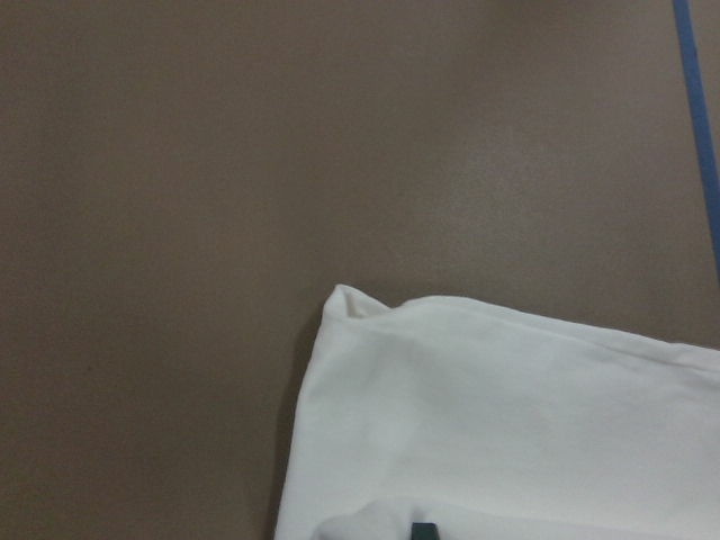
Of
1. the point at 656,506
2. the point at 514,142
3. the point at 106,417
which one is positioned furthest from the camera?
the point at 514,142

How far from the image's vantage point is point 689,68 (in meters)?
0.270

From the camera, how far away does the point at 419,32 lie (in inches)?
9.61

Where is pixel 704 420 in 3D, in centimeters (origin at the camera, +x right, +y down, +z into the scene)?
(14.3, 6.1, 21.7)

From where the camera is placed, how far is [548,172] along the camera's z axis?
23.7 centimetres

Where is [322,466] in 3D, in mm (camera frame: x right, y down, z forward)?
(-13, 66, 179)

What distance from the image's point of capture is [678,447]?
0.693ft

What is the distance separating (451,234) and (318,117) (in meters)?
0.075

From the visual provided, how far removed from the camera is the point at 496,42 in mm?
251

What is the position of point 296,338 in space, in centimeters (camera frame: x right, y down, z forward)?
(-2.4, 2.5, 19.7)

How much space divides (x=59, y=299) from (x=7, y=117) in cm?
7.6

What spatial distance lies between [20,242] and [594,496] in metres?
0.233

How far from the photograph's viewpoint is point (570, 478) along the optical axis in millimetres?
198

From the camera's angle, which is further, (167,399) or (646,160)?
(646,160)

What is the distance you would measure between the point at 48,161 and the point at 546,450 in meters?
0.218

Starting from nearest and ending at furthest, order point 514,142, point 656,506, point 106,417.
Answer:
1. point 106,417
2. point 656,506
3. point 514,142

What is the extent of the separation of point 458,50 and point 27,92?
0.184 meters

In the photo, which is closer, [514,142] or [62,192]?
[62,192]

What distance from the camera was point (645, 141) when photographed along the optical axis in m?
0.252

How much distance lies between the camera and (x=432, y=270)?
0.703 feet

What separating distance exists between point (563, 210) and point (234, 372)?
0.513ft

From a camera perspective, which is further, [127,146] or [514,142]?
[514,142]

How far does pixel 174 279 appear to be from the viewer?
195 mm
